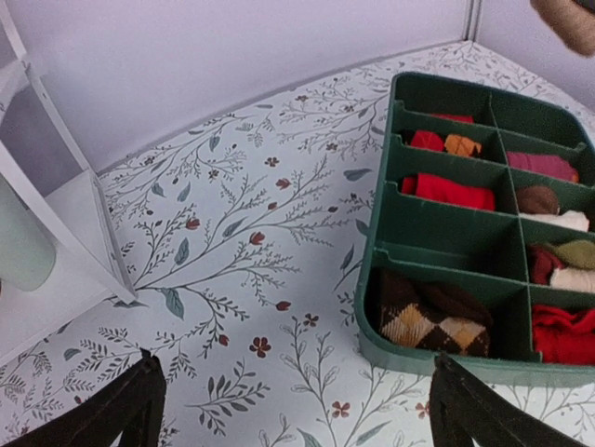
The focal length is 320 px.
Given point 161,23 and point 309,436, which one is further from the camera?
point 161,23

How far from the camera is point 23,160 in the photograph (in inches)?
13.38

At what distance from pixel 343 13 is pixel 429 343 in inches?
20.10

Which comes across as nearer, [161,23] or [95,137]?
[161,23]

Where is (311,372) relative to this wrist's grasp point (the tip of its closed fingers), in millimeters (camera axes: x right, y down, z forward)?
(13, 63, 127)

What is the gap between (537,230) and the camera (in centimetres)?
20.5

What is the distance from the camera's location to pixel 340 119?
41.0 cm

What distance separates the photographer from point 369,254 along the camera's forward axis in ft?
0.595

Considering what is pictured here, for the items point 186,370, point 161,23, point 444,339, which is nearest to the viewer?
point 444,339

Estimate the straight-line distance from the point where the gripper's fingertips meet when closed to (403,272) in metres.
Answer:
0.127

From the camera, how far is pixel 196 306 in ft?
0.860

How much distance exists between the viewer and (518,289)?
17.6 centimetres

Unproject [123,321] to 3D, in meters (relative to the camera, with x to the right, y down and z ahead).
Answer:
(-0.161, 0.096, 0.257)

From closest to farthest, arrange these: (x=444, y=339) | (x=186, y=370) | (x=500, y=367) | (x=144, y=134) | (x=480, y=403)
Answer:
(x=480, y=403) → (x=500, y=367) → (x=444, y=339) → (x=186, y=370) → (x=144, y=134)

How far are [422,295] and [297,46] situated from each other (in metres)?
0.435

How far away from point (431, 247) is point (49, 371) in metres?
0.388

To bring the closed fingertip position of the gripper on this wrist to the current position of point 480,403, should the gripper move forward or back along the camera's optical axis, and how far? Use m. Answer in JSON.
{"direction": "back", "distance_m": 0.032}

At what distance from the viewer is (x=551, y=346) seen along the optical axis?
0.159 meters

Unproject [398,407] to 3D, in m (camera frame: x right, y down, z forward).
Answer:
(0.075, 0.137, 0.195)

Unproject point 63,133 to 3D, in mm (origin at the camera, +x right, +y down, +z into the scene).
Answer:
(-278, -103, 303)

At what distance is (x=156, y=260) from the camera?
297 millimetres

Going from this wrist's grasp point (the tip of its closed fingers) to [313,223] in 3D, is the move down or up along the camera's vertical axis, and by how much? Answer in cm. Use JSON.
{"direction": "up", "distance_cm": 4.7}

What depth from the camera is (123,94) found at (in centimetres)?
37.4

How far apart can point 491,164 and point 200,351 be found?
0.298 metres

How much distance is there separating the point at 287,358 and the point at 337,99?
36.3cm

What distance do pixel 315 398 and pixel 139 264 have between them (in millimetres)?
212

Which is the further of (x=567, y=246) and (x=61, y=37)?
(x=61, y=37)
